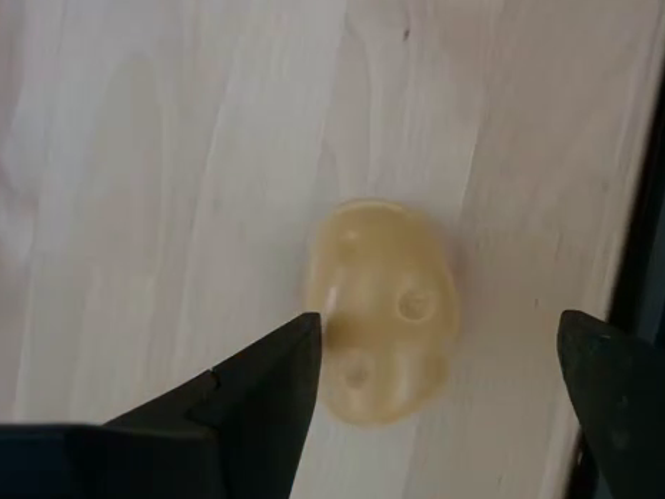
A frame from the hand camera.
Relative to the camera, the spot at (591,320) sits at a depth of 4 in.
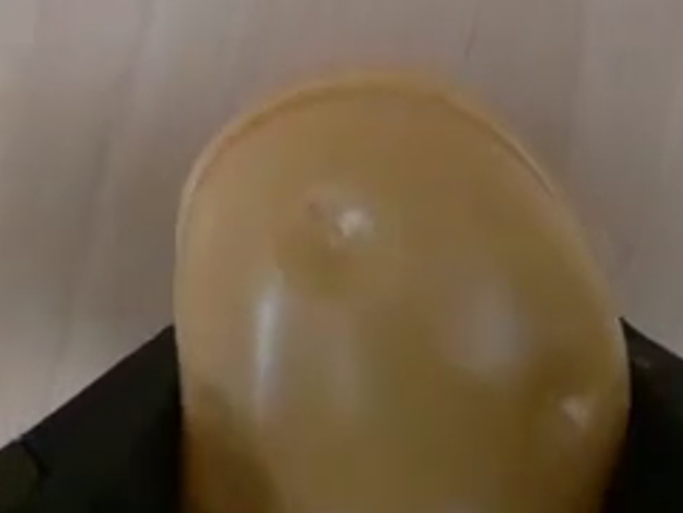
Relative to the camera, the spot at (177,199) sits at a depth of 4 in.
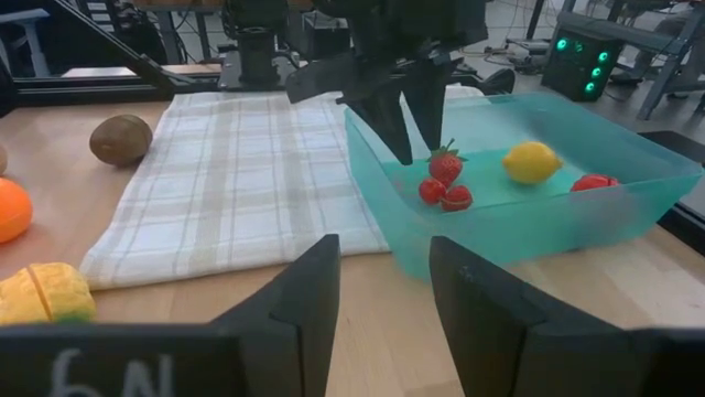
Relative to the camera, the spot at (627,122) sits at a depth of 106 in.
